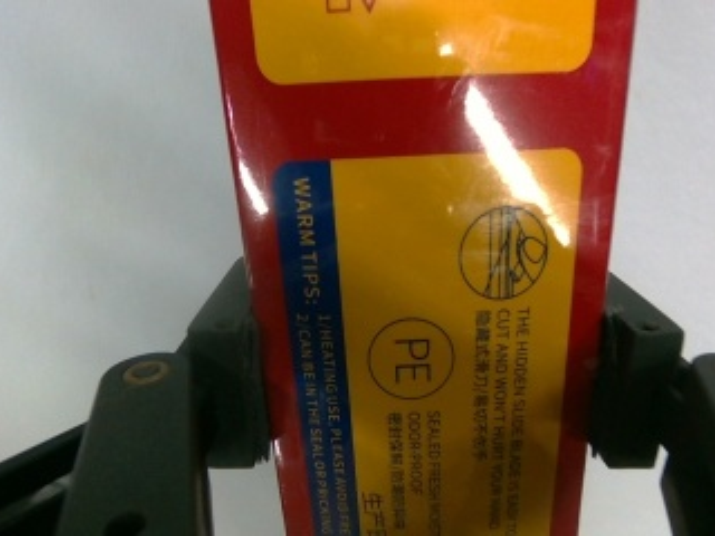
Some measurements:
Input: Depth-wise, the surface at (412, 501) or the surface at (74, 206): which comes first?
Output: The surface at (412, 501)
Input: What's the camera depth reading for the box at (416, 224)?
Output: 71 mm
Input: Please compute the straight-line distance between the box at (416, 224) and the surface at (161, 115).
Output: 86 mm
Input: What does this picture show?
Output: A dark gripper holds a shiny red and yellow package with printed English and Chinese text in front of a plain, pale surface.
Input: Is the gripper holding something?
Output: Yes, the gripper is holding a package between its jaws.
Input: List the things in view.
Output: Red and yellow package, dark gripper jaws, pale surface
